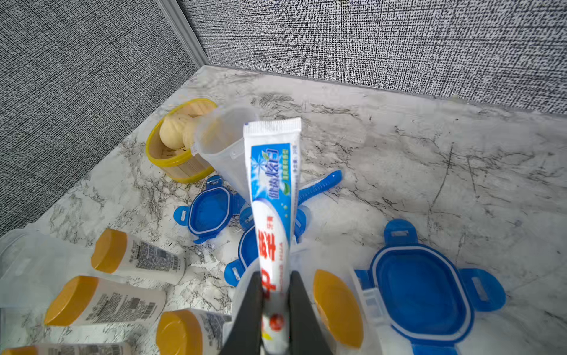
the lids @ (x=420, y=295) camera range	0.20 metres
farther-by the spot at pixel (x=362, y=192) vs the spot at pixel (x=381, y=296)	0.07 metres
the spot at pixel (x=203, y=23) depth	0.61 metres
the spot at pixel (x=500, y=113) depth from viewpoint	0.28 metres
